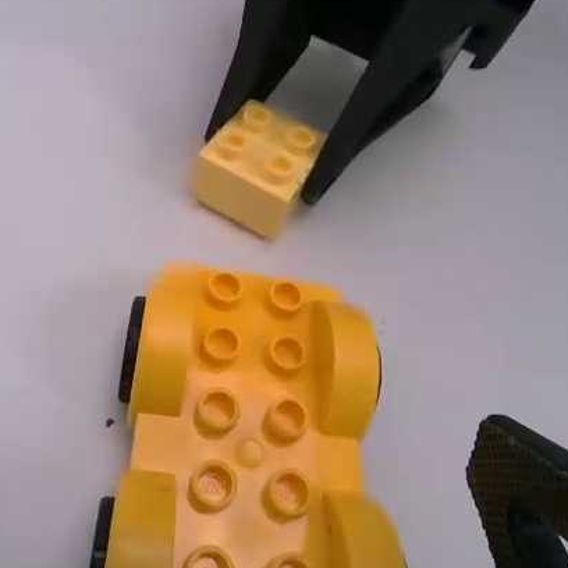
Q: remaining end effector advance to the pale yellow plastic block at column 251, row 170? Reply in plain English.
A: Still 9.4 cm.
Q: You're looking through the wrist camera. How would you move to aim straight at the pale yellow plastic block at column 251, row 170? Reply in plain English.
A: Move 1.2 cm to the right and 2.0 cm up.
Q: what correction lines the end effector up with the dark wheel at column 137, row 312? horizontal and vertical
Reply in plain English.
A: 1.8 cm to the left and 0.2 cm up, roughly.
